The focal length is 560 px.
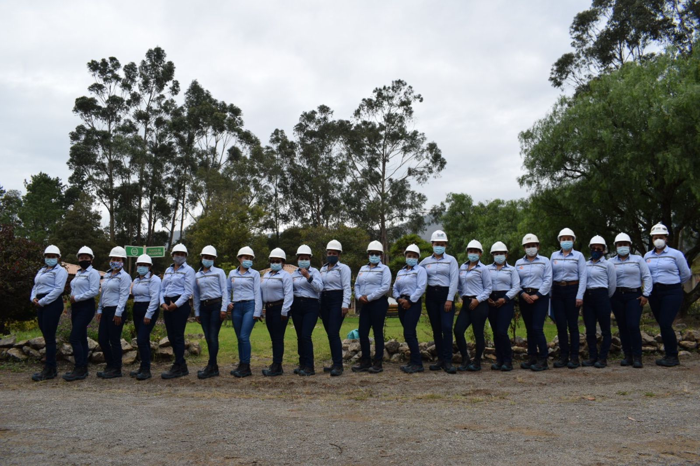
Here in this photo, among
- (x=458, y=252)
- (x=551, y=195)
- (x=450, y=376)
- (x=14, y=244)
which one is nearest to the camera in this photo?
(x=450, y=376)

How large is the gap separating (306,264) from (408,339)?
2.00m

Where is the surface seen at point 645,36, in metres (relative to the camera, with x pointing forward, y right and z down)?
(32.69, 17.19, -11.48)

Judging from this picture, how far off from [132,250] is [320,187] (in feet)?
115

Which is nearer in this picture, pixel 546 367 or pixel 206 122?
pixel 546 367

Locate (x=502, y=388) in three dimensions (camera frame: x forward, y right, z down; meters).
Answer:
(7.26, 1.98, 2.02)

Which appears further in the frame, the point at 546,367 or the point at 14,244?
the point at 14,244

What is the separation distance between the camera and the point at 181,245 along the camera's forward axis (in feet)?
28.8

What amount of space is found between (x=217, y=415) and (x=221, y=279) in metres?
3.13

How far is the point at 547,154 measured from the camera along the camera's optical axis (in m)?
20.7

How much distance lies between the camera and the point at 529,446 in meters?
4.60

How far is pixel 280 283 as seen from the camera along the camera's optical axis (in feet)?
28.2

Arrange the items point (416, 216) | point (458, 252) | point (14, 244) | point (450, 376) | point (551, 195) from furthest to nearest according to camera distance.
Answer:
point (458, 252) > point (416, 216) > point (551, 195) > point (14, 244) > point (450, 376)

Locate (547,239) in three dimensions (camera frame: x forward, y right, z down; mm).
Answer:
(21719, 7661, 262)

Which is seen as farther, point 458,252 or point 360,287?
point 458,252

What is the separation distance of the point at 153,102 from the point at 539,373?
50451 millimetres

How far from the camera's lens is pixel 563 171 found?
21.1m

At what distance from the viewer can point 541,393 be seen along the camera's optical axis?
6.89 meters

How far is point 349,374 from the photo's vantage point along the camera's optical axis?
8641mm

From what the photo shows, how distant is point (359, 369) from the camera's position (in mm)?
8945

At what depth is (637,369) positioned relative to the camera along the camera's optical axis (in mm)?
8547

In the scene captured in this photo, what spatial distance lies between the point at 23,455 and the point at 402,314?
5567 mm

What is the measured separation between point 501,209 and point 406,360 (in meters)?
45.2
